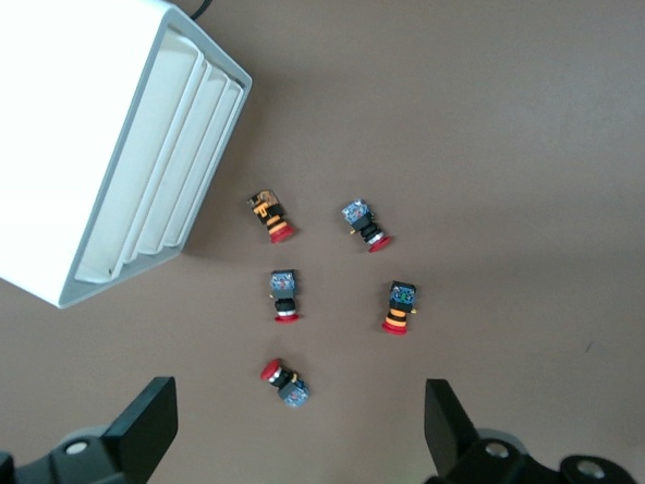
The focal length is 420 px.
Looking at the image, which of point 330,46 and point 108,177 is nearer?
point 108,177

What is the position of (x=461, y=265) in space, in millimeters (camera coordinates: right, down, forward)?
(210, 35, 635)

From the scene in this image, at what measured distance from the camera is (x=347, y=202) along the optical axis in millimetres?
632

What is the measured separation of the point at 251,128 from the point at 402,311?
1.150ft

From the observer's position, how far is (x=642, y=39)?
0.57 m

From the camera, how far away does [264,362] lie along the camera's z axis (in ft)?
2.23

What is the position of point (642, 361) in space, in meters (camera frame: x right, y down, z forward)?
(0.493, 0.184, 0.640)

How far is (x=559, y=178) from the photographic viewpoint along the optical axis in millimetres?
606

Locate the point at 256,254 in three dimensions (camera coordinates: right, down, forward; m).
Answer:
(-0.101, 0.019, 0.654)

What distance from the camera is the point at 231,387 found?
69.1 centimetres

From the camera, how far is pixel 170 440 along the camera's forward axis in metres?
0.15

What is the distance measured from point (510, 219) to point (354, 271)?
0.800ft

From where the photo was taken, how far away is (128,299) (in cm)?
67.9

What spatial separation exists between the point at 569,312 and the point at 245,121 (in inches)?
22.31

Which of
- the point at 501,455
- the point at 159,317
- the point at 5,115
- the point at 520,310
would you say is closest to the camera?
the point at 501,455

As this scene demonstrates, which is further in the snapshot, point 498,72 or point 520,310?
point 520,310

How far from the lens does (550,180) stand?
1.993ft

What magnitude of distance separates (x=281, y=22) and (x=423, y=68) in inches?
8.33

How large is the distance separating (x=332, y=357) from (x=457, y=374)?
198 mm

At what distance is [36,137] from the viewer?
357 millimetres

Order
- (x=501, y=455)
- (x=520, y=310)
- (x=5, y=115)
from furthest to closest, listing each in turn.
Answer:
(x=520, y=310) → (x=5, y=115) → (x=501, y=455)

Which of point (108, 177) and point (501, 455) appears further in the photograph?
point (108, 177)

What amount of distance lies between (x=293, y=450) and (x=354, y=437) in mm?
105
